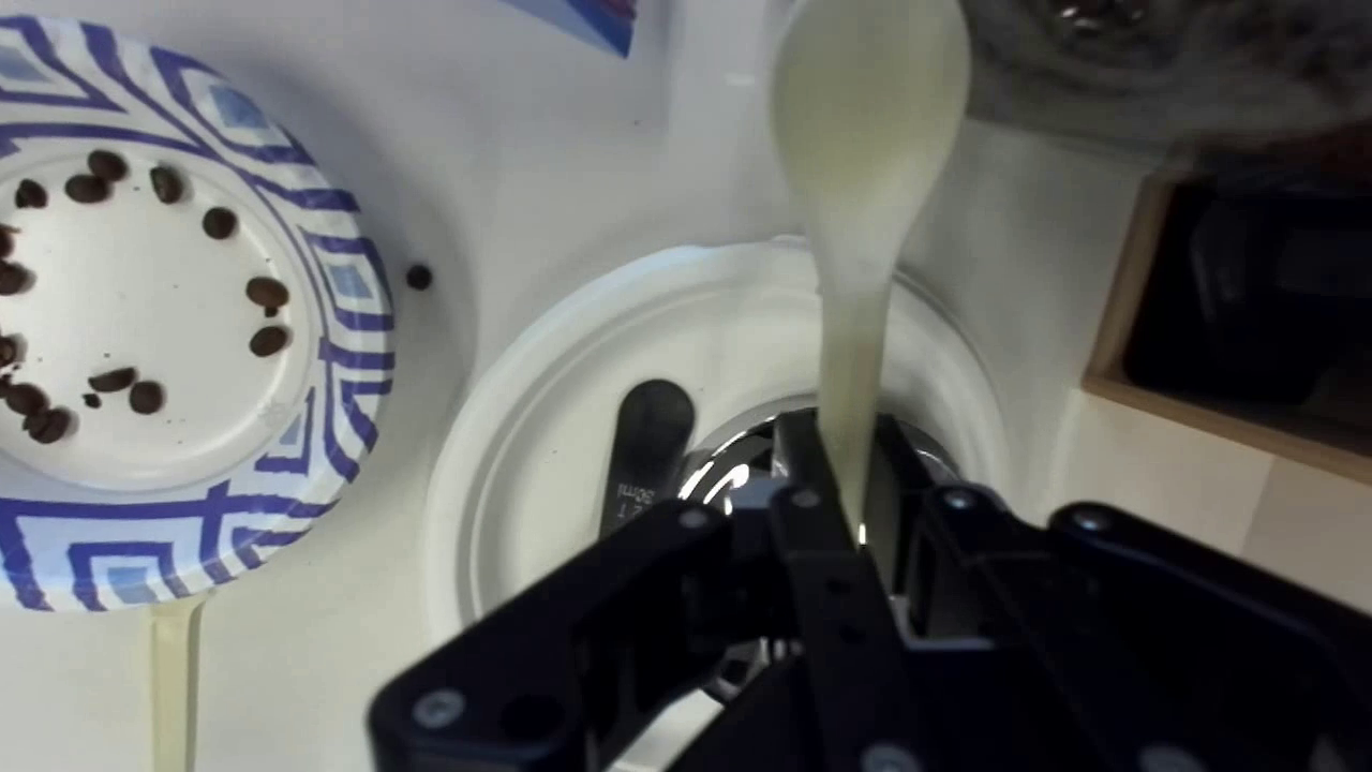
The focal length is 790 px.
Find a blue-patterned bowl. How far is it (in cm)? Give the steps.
Location: (359, 321)
Opposite edges: (197, 61), (197, 593)
Size in the image = 593 - 61 = 532 px
Physical size: about 13.9 cm
Distance from the camera = focal length * physical size / size in the image = 790 * 13.9 / 532 = 20.6 cm
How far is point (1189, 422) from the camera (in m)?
0.280
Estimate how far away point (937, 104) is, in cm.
17.0
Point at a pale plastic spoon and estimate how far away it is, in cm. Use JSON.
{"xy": [869, 101], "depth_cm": 16.8}
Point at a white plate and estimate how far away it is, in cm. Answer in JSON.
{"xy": [482, 515], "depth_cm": 25.8}
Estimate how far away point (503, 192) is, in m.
0.250
